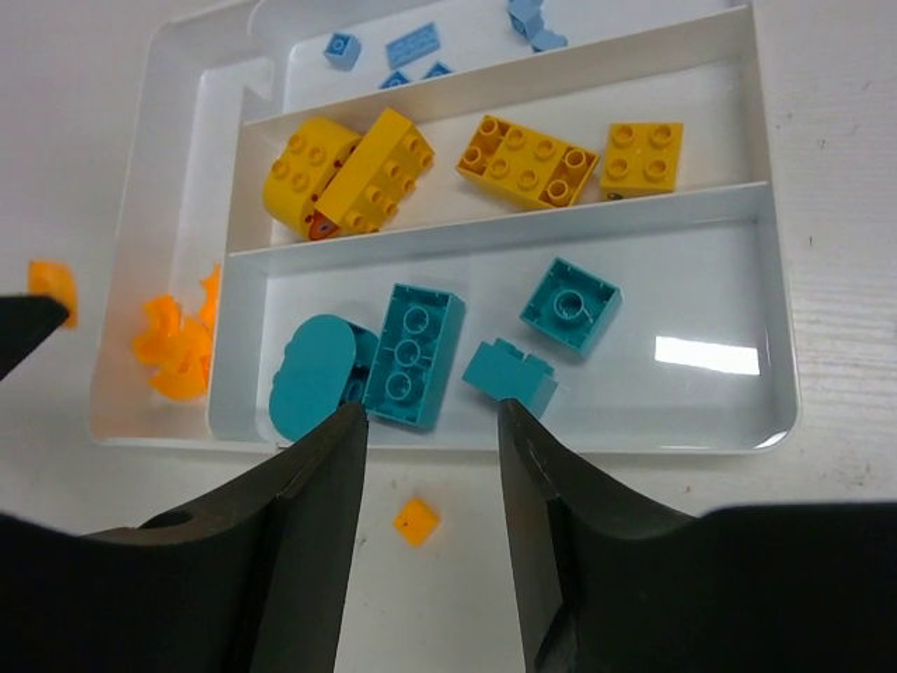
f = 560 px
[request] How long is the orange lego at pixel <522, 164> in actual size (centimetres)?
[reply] My estimate is 6 cm.
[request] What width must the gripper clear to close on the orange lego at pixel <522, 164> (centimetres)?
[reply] roughly 3 cm
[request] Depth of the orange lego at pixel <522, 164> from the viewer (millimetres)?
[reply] 261 mm.
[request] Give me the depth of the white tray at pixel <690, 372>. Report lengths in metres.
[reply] Maybe 0.24 m.
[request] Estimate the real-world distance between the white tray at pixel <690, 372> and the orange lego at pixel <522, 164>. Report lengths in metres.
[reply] It comes to 0.12 m.
